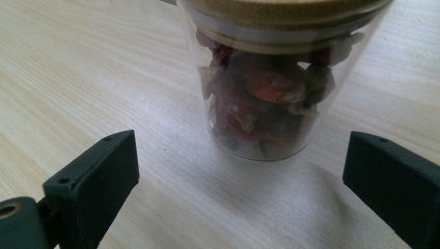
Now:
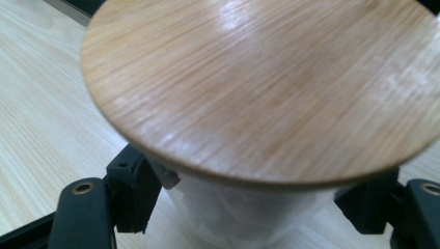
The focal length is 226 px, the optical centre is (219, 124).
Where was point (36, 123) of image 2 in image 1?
[33, 44]
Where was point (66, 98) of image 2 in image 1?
[56, 23]
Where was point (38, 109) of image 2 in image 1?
[32, 34]
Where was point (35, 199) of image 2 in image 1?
[42, 93]
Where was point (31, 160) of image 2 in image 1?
[33, 68]
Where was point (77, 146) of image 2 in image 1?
[71, 54]
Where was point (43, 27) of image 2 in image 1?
out of view
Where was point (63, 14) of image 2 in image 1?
out of view
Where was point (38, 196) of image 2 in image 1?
[44, 91]
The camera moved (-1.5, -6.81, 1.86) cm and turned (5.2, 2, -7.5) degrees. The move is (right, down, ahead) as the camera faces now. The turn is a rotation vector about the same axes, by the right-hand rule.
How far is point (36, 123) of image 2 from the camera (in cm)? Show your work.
In image 1: (33, 44)
Lens distortion: small
Corrected for the turn = (33, 44) rotated by (-5.2, -2, 7.5) degrees = (37, 41)
Shift in y = 41 − 123 = -82 px
Pixels from centre = 41 − 124 = -83 px
Depth = (focal length × move down − pixels from centre × move ahead) ÷ shift = (226 × (-6.81) − (-83) × 1.86) ÷ (-82) = (-1539.06 − (-154.38)) ÷ (-82) = -1384.68 ÷ (-82) = 16.9 cm
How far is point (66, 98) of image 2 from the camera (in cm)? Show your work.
In image 1: (56, 23)
Lens distortion: small
Corrected for the turn = (56, 23) rotated by (-5.2, -2, 7.5) degrees = (64, 24)
Shift in y = 24 − 98 = -74 px
Pixels from centre = 24 − 124 = -100 px
Depth = (focal length × move down − pixels from centre × move ahead) ÷ shift = (226 × (-6.81) − (-100) × 1.86) ÷ (-74) = (-1539.06 − (-186)) ÷ (-74) = -1353.06 ÷ (-74) = 18.3 cm
